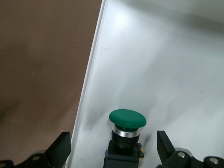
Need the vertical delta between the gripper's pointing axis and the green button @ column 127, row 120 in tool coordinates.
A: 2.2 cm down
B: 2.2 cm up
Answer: B
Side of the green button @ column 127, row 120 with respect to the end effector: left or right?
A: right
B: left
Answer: A
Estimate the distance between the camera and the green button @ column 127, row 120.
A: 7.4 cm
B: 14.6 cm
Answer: B
